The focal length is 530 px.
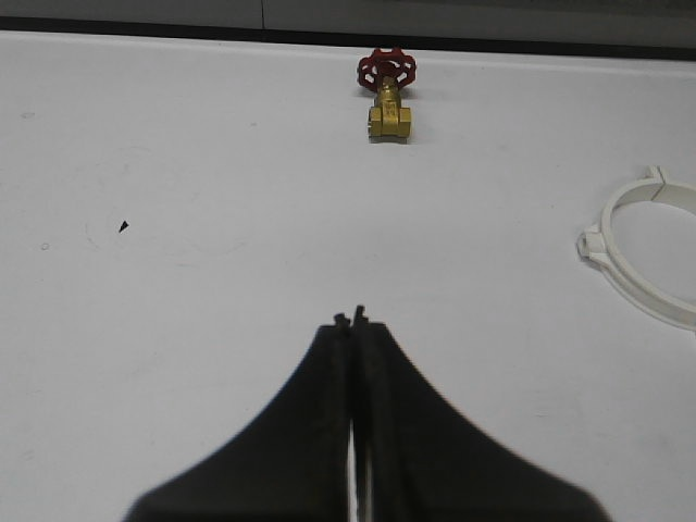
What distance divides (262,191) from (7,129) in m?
0.22

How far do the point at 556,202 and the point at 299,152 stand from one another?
0.689 ft

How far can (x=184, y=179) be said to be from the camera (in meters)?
0.41

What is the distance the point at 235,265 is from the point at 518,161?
24.9 centimetres

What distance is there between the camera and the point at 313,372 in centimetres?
9.9

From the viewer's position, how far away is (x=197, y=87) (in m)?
0.48

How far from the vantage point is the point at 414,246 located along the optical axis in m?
0.39

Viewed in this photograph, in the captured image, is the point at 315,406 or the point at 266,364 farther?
the point at 266,364

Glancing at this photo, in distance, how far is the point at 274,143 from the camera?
17.56 inches

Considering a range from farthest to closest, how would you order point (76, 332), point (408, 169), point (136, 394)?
point (408, 169)
point (76, 332)
point (136, 394)

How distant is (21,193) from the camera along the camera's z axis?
398mm

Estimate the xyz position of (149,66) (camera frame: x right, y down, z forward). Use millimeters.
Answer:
(-183, -156, 493)

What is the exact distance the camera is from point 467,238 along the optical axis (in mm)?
398

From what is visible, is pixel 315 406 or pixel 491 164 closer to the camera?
pixel 315 406

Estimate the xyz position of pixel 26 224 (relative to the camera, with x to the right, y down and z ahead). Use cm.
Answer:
(-22.9, -0.9, 38.1)

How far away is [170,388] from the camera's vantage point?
1.043ft

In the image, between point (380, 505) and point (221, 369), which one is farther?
point (221, 369)

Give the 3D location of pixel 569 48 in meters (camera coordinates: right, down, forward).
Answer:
(0.223, -0.190, 0.543)

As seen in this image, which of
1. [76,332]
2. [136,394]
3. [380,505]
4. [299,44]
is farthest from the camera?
[299,44]

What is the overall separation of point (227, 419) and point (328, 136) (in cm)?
24.5

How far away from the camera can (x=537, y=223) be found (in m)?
0.41

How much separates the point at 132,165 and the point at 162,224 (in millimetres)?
67

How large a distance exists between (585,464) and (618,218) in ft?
0.65
